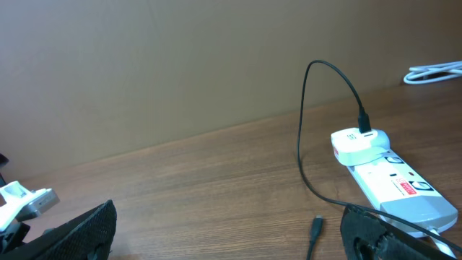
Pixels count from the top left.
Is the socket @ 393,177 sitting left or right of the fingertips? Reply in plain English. To line up with the socket @ 393,177, the gripper must shift right.
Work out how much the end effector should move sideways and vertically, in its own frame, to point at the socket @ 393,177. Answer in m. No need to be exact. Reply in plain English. In the gripper frame, pointing the fingers straight at the socket @ 393,177 calls for a shift of 0.20 meters to the right and 0.10 meters down.
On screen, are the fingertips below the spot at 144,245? No.
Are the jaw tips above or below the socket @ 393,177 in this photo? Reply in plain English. In the photo, the jaw tips are below the socket @ 393,177.
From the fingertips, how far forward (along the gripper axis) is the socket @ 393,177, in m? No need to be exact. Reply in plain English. The remaining forward travel before the fingers are even with the socket @ 393,177 is 0.17 meters.
